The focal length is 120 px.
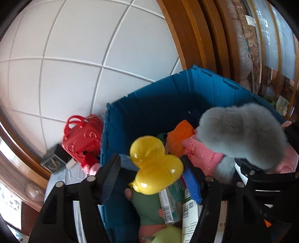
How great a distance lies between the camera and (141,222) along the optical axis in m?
0.15

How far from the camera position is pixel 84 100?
2.024ft

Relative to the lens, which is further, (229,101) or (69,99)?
(69,99)

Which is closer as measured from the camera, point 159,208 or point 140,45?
point 159,208

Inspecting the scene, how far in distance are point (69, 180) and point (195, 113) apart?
2.841 ft

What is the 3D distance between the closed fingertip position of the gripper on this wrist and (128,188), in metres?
0.13

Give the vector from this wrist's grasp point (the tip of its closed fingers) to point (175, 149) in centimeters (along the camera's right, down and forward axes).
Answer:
(7.7, 3.4, 19.0)

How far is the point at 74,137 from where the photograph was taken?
1.755 feet

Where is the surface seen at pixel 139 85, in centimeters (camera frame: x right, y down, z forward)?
(-5.7, -24.4, 66.5)

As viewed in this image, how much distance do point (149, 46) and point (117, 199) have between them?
0.69 m

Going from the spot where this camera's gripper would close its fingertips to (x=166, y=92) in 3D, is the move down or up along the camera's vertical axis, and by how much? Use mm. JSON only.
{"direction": "up", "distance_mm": 172}

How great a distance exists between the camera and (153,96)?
0.45 m

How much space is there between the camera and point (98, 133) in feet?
1.88

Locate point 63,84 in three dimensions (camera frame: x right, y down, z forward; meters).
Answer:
(-0.512, -0.251, 0.512)

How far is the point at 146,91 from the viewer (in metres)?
0.44

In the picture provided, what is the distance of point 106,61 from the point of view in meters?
0.53

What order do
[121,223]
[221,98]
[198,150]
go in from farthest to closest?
[221,98], [198,150], [121,223]

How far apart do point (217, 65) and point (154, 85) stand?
19.64 inches

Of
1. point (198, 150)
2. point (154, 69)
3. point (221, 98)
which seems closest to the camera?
point (198, 150)

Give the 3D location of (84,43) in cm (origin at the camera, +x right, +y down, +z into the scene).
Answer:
(-34.5, -44.2, 42.7)

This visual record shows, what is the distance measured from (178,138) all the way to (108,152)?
194 millimetres

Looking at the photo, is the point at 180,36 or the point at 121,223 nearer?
the point at 121,223

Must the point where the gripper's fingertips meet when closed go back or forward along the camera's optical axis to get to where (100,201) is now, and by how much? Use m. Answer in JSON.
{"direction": "back", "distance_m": 0.072}

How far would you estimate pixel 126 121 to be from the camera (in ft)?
1.54

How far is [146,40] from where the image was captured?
1.677 feet

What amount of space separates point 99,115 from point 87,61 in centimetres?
35.9

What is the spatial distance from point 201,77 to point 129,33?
17.54 inches
